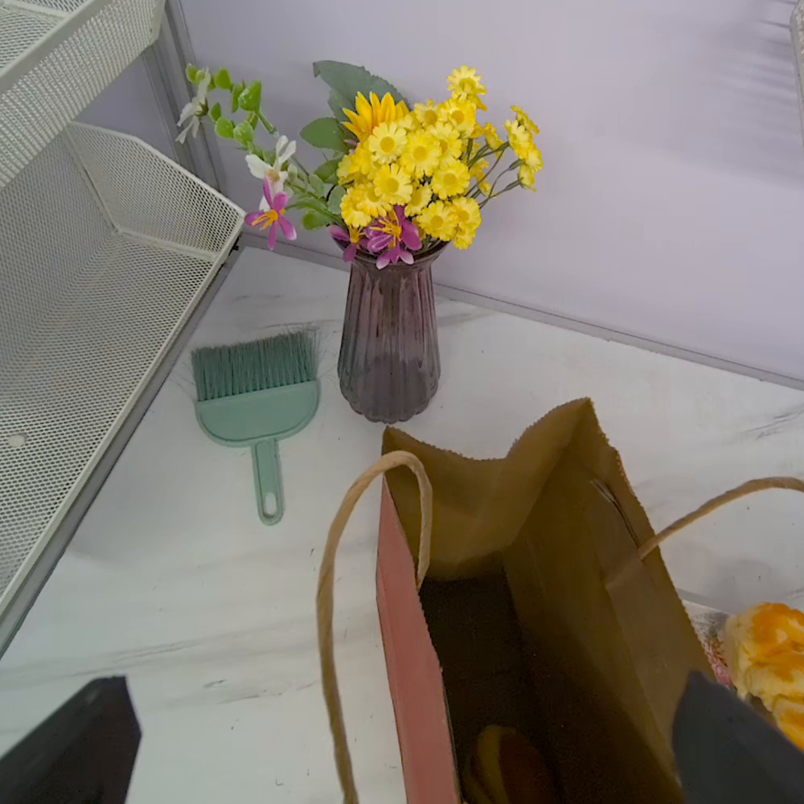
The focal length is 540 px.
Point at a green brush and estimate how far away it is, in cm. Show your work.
Position in the image: (258, 385)
Edge pixels: (253, 342), (269, 524)
Size in pixels = sqrt((269 - 253)^2 + (524 - 342)^2) = 183 px
True size ≈ 18.9 cm
Depth = focal length * true size / size in pixels = 540 * 18.9 / 183 = 55.8 cm
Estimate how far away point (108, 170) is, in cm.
42.1
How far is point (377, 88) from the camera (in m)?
0.42
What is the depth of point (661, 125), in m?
0.46
